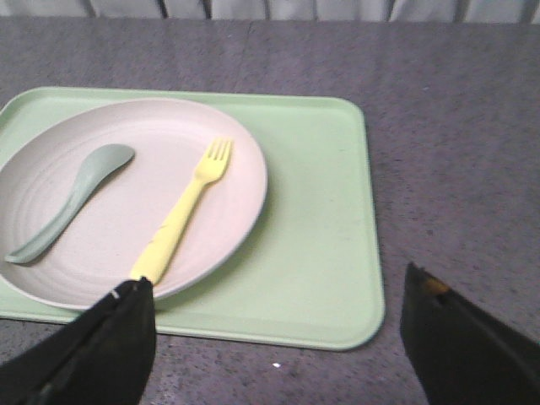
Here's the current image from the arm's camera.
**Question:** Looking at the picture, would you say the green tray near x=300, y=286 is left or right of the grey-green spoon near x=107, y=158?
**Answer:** right

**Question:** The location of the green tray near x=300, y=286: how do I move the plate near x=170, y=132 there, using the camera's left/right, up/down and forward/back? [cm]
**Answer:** right by 12.1 / down by 12.7 / back by 11.4

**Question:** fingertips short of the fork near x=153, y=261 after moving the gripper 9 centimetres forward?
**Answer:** Yes.

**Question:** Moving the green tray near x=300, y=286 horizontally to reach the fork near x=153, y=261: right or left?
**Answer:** left

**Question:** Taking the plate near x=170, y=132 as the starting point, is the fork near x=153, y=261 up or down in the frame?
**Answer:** down

